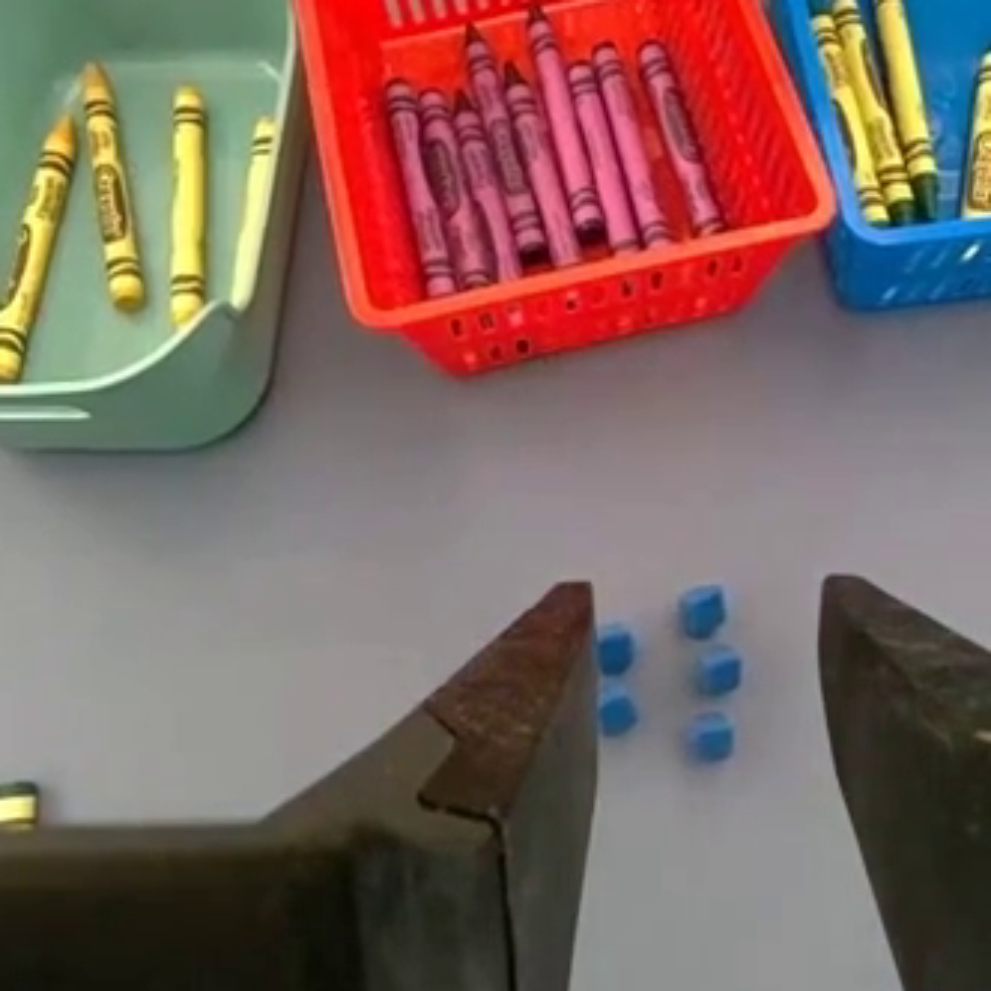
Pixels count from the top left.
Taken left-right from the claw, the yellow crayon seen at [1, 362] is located 17.9 cm to the left.
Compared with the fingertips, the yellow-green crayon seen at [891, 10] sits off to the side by 7.5 cm to the right.
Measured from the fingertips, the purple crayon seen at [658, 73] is 23.4 cm away.
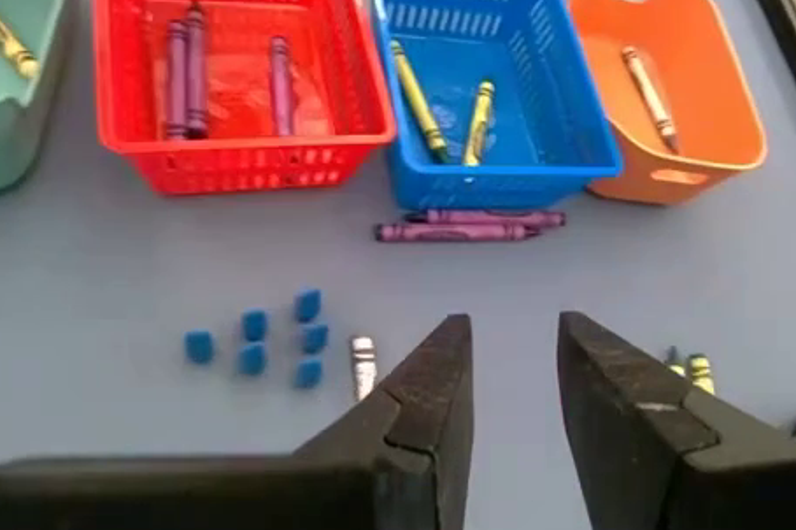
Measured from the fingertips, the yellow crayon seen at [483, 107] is 24.9 cm away.
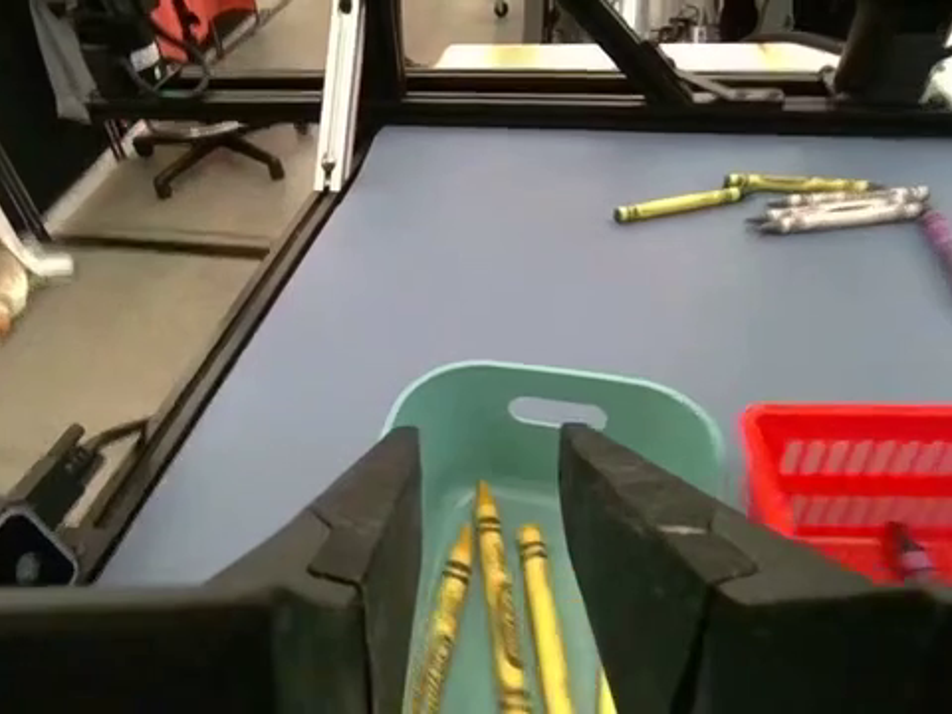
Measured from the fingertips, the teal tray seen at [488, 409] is 12.5 cm away.
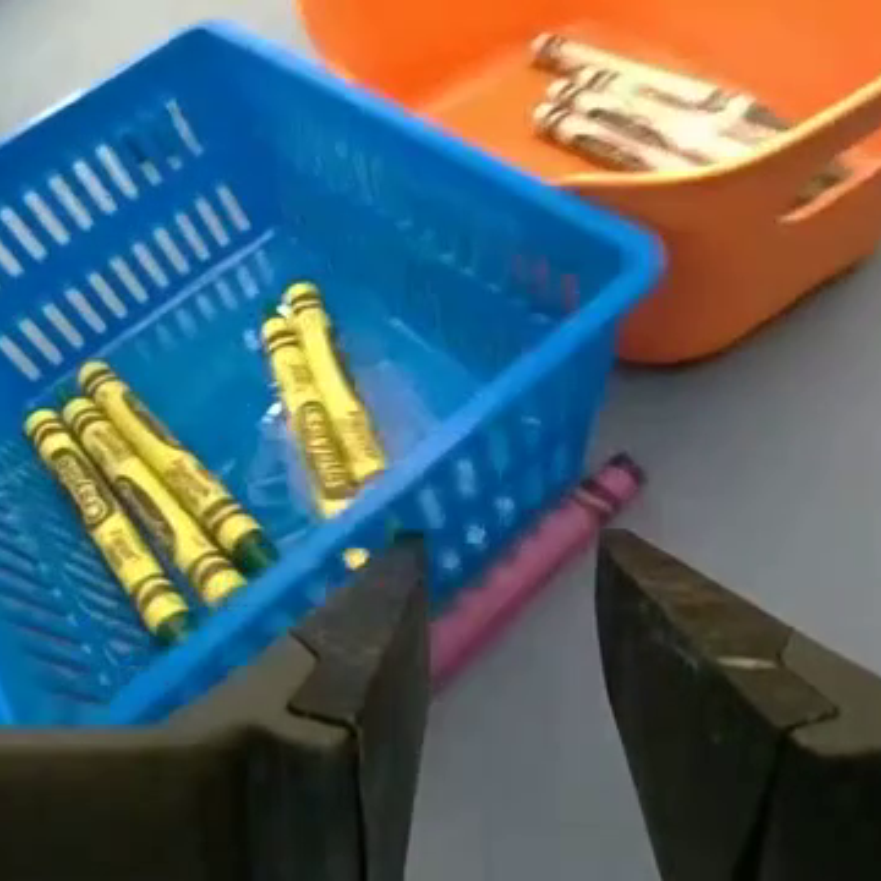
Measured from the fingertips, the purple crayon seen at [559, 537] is 4.3 cm away.
